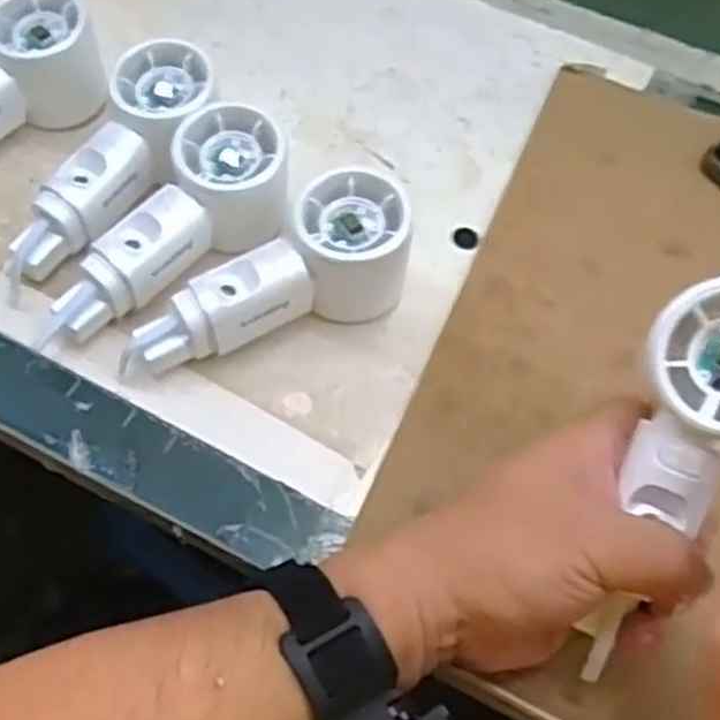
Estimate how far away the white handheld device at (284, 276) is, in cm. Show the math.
Opposite edges: (131, 333), (408, 262)
Actual span ≈ 14.1 cm
Apparent span = √((408 − 131)² + (333 − 262)²) = 286 px
Focal length ≈ 880 px
Depth = focal length × actual span / apparent span = 880 × 14.1 / 286 = 43.4 cm
